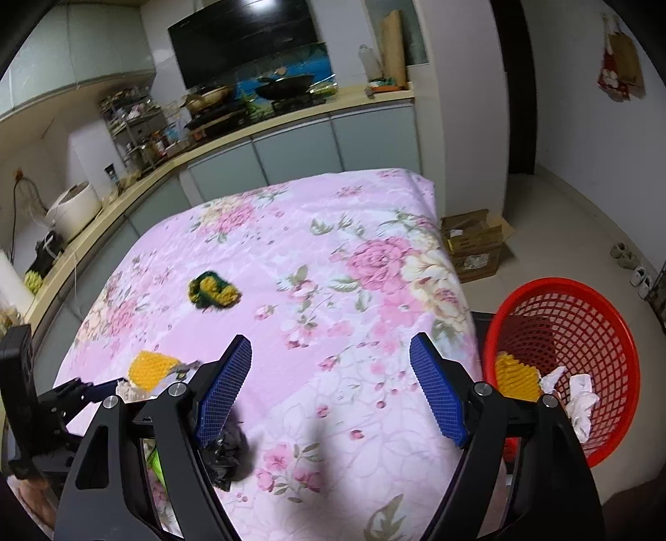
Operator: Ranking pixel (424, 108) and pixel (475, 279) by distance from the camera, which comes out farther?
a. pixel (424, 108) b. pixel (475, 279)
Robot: b
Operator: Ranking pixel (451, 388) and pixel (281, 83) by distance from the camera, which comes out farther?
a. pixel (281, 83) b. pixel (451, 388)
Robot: a
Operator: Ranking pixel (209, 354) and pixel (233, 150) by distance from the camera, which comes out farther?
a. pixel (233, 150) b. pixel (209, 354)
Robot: a
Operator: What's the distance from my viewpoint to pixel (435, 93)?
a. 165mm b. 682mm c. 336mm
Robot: b
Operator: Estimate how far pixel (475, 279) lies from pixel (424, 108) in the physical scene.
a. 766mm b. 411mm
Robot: a
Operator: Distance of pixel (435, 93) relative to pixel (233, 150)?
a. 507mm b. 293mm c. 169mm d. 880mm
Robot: d
